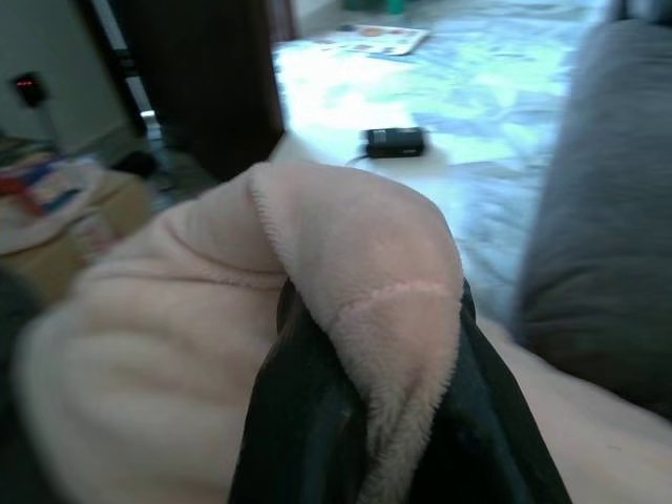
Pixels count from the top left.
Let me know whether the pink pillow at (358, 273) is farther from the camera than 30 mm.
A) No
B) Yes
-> B) Yes
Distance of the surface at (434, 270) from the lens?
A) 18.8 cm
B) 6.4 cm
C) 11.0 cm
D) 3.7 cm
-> B) 6.4 cm
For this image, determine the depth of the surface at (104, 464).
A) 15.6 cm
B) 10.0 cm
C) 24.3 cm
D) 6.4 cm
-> B) 10.0 cm
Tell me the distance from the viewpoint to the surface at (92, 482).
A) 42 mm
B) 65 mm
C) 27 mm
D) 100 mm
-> D) 100 mm
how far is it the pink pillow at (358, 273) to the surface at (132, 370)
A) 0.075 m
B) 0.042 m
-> A) 0.075 m
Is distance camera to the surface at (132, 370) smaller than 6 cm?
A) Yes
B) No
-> B) No
